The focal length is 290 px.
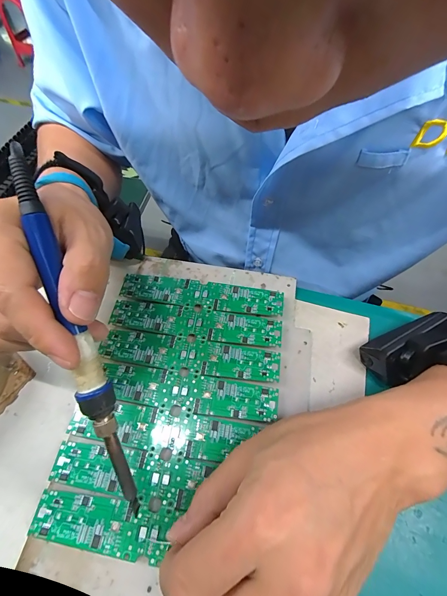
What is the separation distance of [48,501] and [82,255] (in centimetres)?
16.4

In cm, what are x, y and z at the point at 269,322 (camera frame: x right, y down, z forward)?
(4.0, 2.1, 25.1)

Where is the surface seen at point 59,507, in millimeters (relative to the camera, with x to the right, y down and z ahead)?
(-106, 135, 188)

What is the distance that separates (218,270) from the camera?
28.7 centimetres

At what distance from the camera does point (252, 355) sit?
0.236 metres

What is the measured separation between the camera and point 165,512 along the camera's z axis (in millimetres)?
186

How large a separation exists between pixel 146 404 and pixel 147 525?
7.3 cm

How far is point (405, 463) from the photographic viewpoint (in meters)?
0.147

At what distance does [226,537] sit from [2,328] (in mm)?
146

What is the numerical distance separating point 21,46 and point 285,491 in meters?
2.890

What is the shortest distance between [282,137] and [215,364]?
18.2 cm

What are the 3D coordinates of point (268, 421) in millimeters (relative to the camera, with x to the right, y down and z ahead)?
(33, 90, 211)

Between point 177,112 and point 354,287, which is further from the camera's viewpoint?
point 354,287

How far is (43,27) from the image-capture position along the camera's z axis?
0.235 meters

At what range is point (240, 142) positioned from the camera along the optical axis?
238mm

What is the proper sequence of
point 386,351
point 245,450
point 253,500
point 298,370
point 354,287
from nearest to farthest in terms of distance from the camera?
point 253,500, point 245,450, point 386,351, point 298,370, point 354,287

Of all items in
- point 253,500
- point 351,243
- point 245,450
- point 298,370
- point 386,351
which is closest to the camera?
point 253,500

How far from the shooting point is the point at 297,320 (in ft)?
0.856

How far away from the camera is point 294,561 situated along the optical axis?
11.5 cm

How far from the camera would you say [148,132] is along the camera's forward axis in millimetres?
276

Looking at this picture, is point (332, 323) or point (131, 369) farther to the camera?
point (332, 323)

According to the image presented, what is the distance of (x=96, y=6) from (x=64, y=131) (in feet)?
0.428
